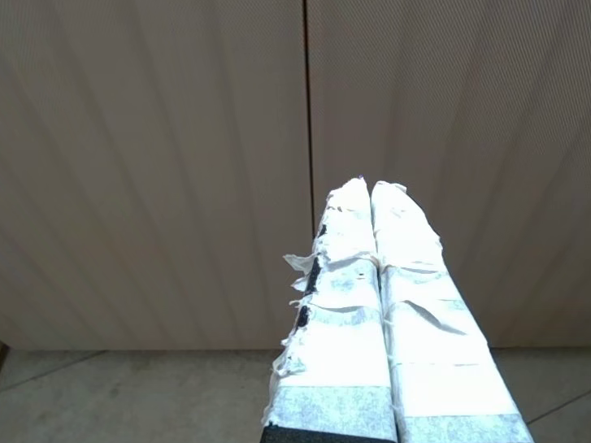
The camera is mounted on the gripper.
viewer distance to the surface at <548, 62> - 32.4 cm
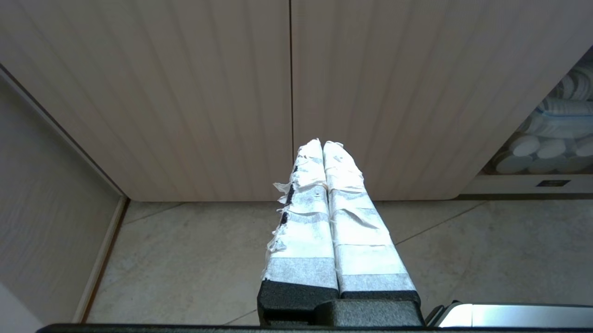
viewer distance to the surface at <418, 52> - 42.6 cm
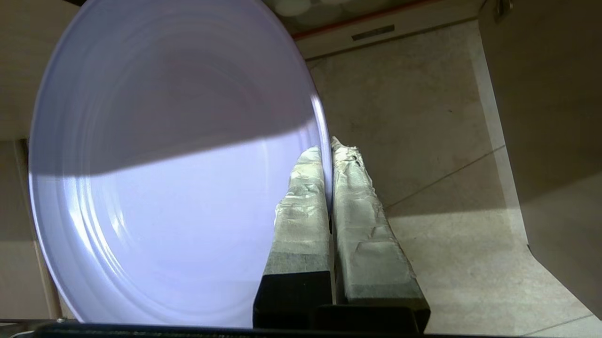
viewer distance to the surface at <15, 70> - 38.6 cm
